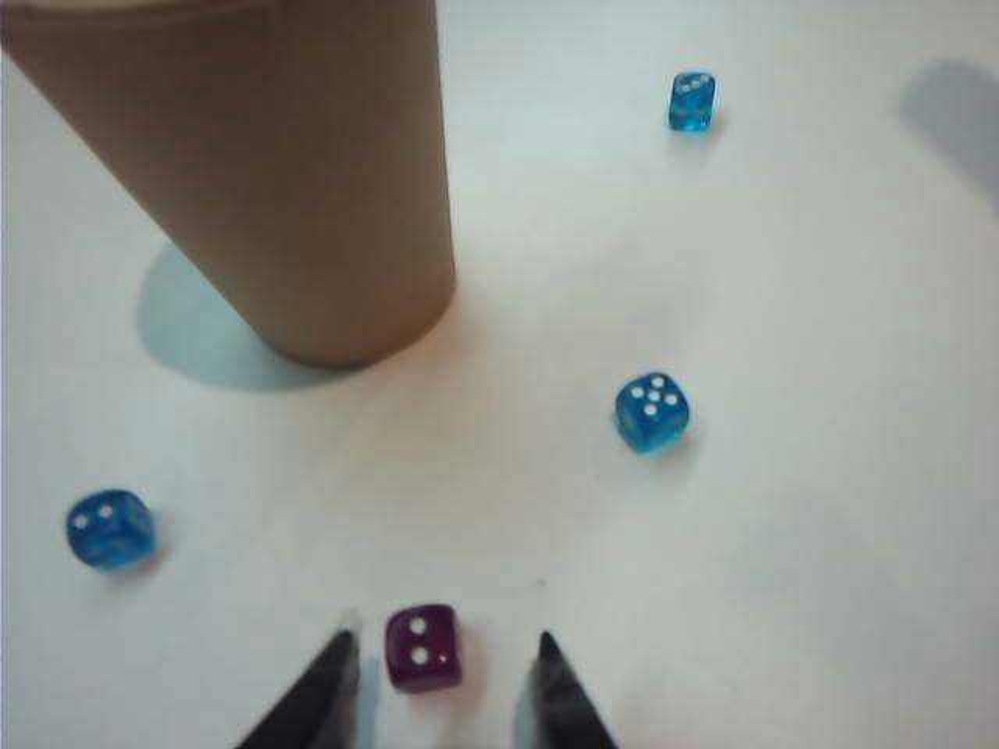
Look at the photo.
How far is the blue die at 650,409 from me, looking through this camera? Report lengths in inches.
5.5 in
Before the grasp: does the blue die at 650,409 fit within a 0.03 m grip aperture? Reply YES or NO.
YES
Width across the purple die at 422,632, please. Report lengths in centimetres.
1.2 cm
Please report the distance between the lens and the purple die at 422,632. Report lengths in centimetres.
12.0 cm
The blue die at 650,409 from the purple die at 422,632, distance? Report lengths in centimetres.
6.0 cm
